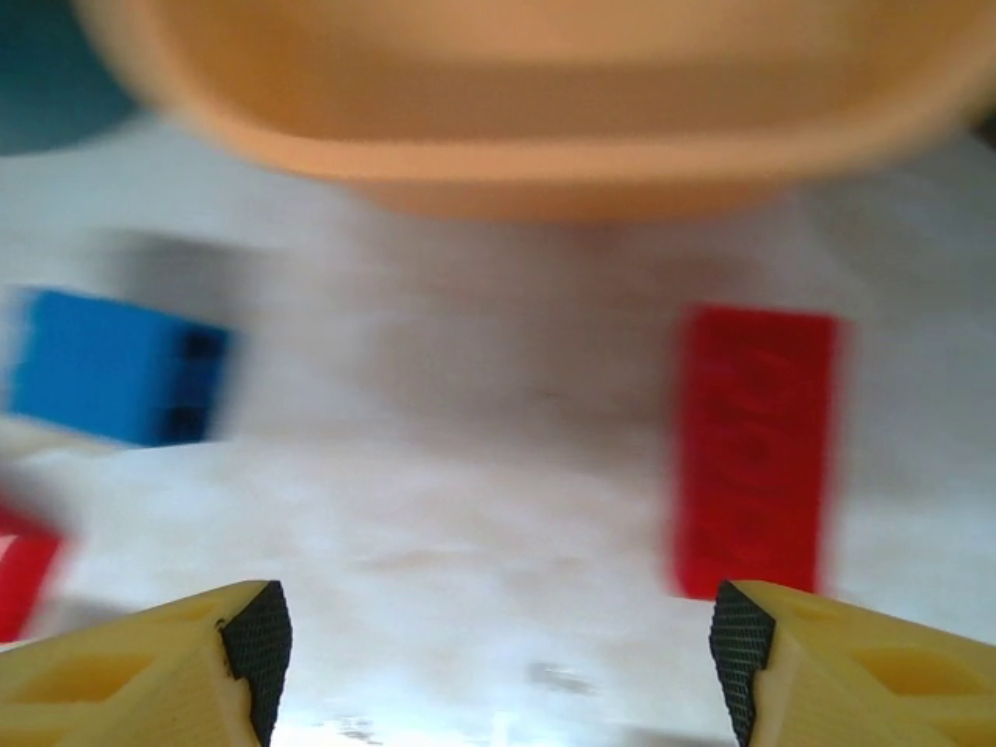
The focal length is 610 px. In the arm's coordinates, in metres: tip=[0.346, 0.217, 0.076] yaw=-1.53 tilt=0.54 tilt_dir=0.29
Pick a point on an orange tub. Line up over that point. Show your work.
Orange tub: pixel (506, 109)
Spot straight below the gripper: (537, 535)
Offset right in the image ≈ -0.007 m
Offset up in the image ≈ 0.111 m
Image right, in the arm's axes = (cos(yaw), sin(yaw)) = (cos(-1.53), sin(-1.53)) = (0.041, -0.999)
Image up, in the arm's axes = (-sin(yaw), cos(yaw)) = (0.999, 0.041)
Move = offset right × image right + offset up × image up = -0.007 × (0.041, -0.999) + 0.111 × (0.999, 0.041) = (0.111, 0.012) m
Target = tip + move = (0.346, 0.217) + (0.111, 0.012) = (0.457, 0.229) m
Length of the move = √(0.111² + 0.012²) = 0.112 m
Lined up before the move (within 0.02 m)? 0.112 ≥ 0.02, so no
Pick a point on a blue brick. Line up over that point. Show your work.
Blue brick: pixel (122, 372)
Spot straight below the gripper: (537, 535)
Offset right in the image ≈ -0.092 m
Offset up in the image ≈ 0.041 m
Image right, in the arm's axes = (cos(yaw), sin(yaw)) = (cos(-1.53), sin(-1.53)) = (0.041, -0.999)
Image up, in the arm's axes = (-sin(yaw), cos(yaw)) = (0.999, 0.041)
Move = offset right × image right + offset up × image up = -0.092 × (0.041, -0.999) + 0.041 × (0.999, 0.041) = (0.037, 0.094) m
Target = tip + move = (0.346, 0.217) + (0.037, 0.094) = (0.383, 0.311) m
Length of the move = √(0.037² + 0.094²) = 0.101 m
Lined up before the move (within 0.02 m)? 0.101 ≥ 0.02, so no
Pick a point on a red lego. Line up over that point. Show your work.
Red lego: pixel (755, 389)
Spot straight below the gripper: (537, 535)
Offset right in the image ≈ 0.050 m
Offset up in the image ≈ 0.036 m
Image right, in the arm's axes = (cos(yaw), sin(yaw)) = (cos(-1.53), sin(-1.53)) = (0.041, -0.999)
Image up, in the arm's axes = (-sin(yaw), cos(yaw)) = (0.999, 0.041)
Move = offset right × image right + offset up × image up = 0.050 × (0.041, -0.999) + 0.036 × (0.999, 0.041) = (0.038, -0.048) m
Target = tip + move = (0.346, 0.217) + (0.038, -0.048) = (0.384, 0.169) m
Length of the move = √(0.038² + (-0.048)²) = 0.061 m
Lined up before the move (within 0.02 m)? 0.061 ≥ 0.02, so no
